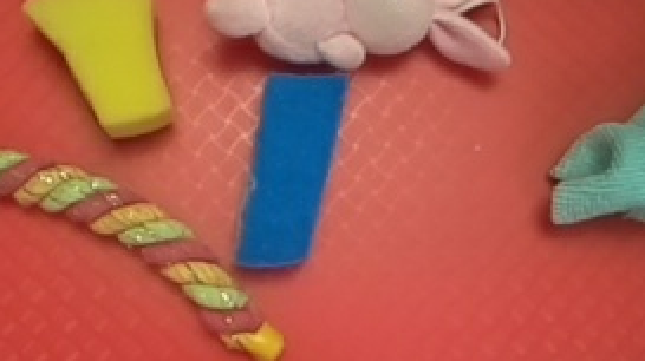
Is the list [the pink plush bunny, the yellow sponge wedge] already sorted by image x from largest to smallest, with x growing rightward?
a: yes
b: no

a

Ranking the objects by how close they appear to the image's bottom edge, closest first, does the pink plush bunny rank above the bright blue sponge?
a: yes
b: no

b

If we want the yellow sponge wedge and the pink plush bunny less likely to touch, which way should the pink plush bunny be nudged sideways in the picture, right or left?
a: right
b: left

a

